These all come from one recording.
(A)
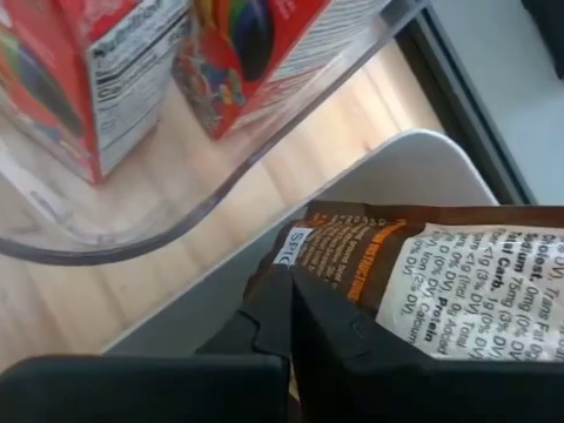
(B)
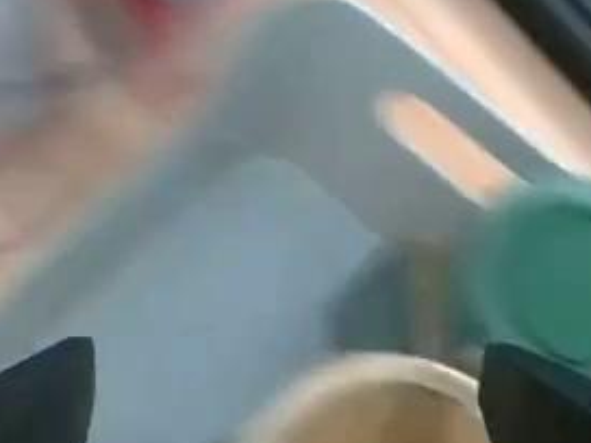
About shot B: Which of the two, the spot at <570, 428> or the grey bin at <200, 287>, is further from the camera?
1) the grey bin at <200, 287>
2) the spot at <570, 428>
1) the grey bin at <200, 287>

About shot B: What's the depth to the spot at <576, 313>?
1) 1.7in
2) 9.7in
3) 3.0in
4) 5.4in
4) 5.4in

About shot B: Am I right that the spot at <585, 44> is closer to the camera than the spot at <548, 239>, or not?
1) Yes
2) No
2) No

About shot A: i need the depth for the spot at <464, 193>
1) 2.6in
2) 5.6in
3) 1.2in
2) 5.6in

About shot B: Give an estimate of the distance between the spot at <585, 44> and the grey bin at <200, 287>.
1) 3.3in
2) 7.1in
2) 7.1in

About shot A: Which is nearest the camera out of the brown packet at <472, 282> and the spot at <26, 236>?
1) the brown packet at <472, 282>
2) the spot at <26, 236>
1) the brown packet at <472, 282>

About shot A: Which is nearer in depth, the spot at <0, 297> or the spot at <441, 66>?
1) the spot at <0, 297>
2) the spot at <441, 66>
1) the spot at <0, 297>

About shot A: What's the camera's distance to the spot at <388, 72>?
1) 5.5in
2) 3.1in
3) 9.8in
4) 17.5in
3) 9.8in

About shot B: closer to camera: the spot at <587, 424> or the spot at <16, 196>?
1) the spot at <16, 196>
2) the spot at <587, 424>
2) the spot at <587, 424>

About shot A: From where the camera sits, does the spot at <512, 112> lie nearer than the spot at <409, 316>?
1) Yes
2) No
2) No

